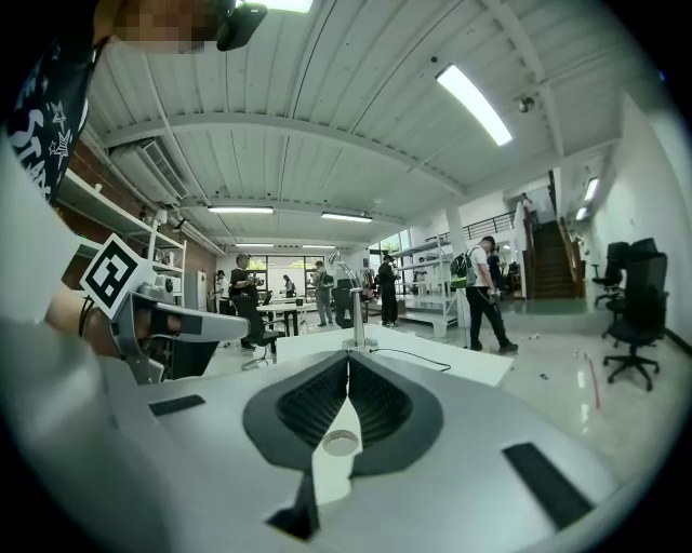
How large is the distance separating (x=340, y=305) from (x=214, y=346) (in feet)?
7.928

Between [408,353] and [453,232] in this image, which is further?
[453,232]

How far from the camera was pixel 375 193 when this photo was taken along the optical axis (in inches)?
121.36

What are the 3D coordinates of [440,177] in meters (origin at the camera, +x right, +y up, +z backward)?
(1.576, 1.619, -2.327)

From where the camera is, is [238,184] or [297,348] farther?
[238,184]

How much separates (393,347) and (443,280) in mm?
2676

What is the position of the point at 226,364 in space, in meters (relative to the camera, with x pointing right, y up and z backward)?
(-1.746, -1.325, -1.853)

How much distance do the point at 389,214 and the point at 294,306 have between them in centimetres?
319.4

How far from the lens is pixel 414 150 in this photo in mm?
1908

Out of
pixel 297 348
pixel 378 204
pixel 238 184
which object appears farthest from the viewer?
pixel 378 204

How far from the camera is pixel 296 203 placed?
126.39 inches

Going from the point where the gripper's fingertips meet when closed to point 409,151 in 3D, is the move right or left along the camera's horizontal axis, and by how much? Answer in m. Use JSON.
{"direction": "right", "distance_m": 0.887}

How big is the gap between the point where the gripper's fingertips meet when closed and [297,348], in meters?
0.643

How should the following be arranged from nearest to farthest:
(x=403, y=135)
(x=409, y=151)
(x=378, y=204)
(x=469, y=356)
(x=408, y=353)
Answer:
(x=469, y=356) < (x=408, y=353) < (x=403, y=135) < (x=409, y=151) < (x=378, y=204)

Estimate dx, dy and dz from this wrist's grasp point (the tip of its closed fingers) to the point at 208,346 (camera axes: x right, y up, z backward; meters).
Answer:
(-0.144, -0.026, -0.029)

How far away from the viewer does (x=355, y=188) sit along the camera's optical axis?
113.07 inches

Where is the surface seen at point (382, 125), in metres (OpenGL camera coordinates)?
(0.411, 1.756, -1.536)

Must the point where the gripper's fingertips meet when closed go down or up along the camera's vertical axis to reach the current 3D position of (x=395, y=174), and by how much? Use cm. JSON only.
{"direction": "up", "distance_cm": 173.0}

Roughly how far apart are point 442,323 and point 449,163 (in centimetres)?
265.0

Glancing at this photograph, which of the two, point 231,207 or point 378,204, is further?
point 378,204

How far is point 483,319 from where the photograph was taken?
8.809 ft

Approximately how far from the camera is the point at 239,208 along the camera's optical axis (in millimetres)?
2483

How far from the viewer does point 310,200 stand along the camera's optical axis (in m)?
3.190

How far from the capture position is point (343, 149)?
1924 millimetres

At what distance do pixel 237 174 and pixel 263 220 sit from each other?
5.825ft

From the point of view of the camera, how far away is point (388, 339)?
70.1 centimetres

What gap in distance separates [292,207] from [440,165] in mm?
2869
